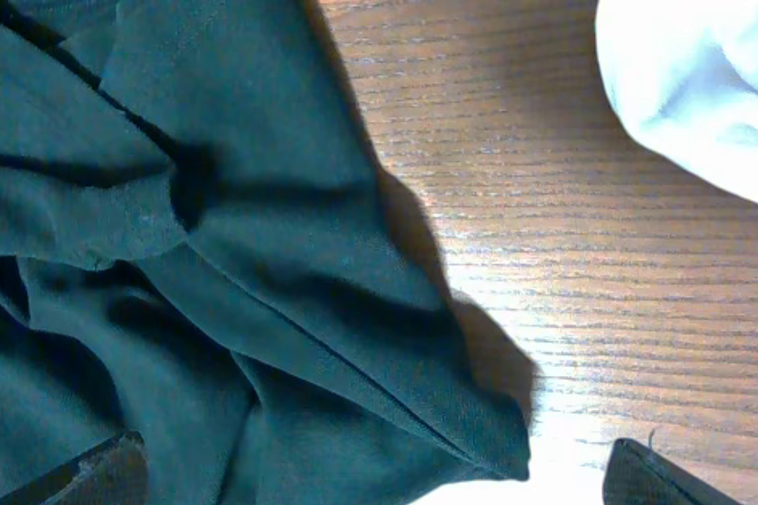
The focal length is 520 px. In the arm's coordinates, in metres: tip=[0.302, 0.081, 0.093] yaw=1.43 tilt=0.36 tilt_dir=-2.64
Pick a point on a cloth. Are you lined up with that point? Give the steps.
Cloth: at (752, 81)
Where the gripper would land: (434, 355)
Offset right in the picture ≈ 0.091 m
Offset up in the picture ≈ 0.087 m
Picture right, in the arm's axes = (cos(yaw), sin(yaw)) = (cos(1.43), sin(1.43)) = (0.140, 0.990)
Picture up, in the arm's axes = (-sin(yaw), cos(yaw)) = (-0.990, 0.140)
Move = offset right × picture right + offset up × picture up = 0.091 × (0.140, 0.990) + 0.087 × (-0.990, 0.140) = (-0.073, 0.102) m
New position = tip + move = (0.302, 0.081) + (-0.073, 0.102) = (0.229, 0.183) m
Length of the move = √((-0.073)² + 0.102²) = 0.125 m
Lined up (within 0.02 m)? 0.125 ≥ 0.02, so no
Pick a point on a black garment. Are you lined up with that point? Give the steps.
Black garment: at (140, 274)
Where the gripper would land: (434, 355)
Offset right in the picture ≈ -0.123 m
Offset up in the picture ≈ 0.022 m
Picture right, in the arm's axes = (cos(yaw), sin(yaw)) = (cos(1.43), sin(1.43)) = (0.140, 0.990)
Picture up, in the arm's axes = (-sin(yaw), cos(yaw)) = (-0.990, 0.140)
Move = offset right × picture right + offset up × picture up = -0.123 × (0.140, 0.990) + 0.022 × (-0.990, 0.140) = (-0.039, -0.119) m
New position = tip + move = (0.302, 0.081) + (-0.039, -0.119) = (0.263, -0.038) m
Length of the move = √((-0.039)² + (-0.119)²) = 0.125 m
Lined up (within 0.02 m)? 0.125 ≥ 0.02, so no
